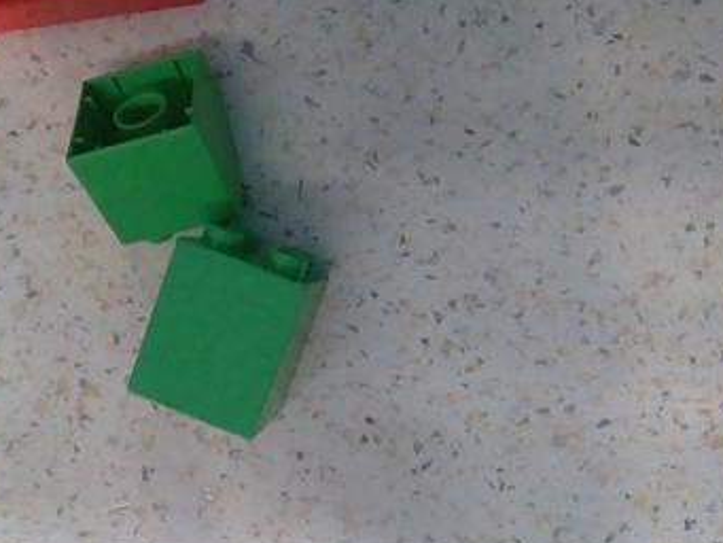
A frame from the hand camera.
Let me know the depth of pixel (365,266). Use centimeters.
Approximately 21.5 centimetres.
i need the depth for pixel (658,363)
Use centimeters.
Approximately 20.8 centimetres.
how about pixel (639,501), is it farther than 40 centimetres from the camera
Nope.
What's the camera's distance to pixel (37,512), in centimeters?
Approximately 23.0 centimetres.
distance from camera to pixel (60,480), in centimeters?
Approximately 22.8 centimetres.
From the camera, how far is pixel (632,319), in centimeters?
Approximately 20.8 centimetres.
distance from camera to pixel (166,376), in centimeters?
Approximately 19.0 centimetres.
